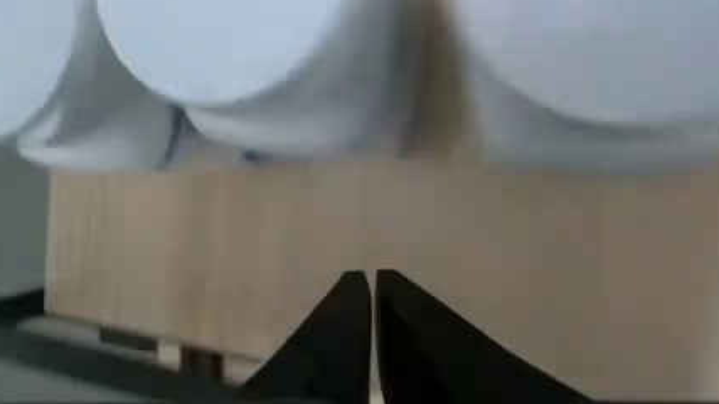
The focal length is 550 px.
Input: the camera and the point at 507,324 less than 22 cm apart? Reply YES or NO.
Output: YES
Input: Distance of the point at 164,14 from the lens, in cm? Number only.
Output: 6.6
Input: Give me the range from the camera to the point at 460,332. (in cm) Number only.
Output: 7.7
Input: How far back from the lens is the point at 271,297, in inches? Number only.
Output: 6.1
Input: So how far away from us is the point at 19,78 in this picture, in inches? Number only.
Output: 2.9
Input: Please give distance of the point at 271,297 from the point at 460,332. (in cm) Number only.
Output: 8.7
